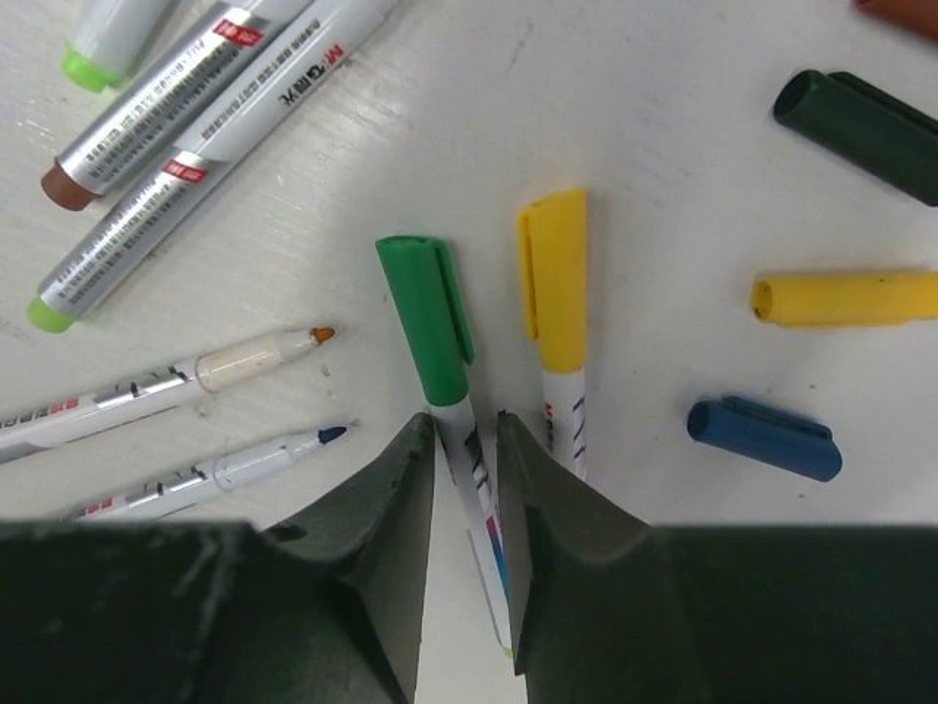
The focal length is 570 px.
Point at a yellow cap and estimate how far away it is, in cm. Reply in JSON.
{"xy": [551, 223], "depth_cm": 11.9}
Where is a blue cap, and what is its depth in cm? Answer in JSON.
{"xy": [740, 426], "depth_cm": 14.5}
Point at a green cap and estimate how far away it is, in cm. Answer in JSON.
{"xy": [418, 263], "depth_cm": 12.0}
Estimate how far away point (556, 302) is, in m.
0.126
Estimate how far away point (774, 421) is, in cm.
14.9
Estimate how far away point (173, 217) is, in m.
0.118
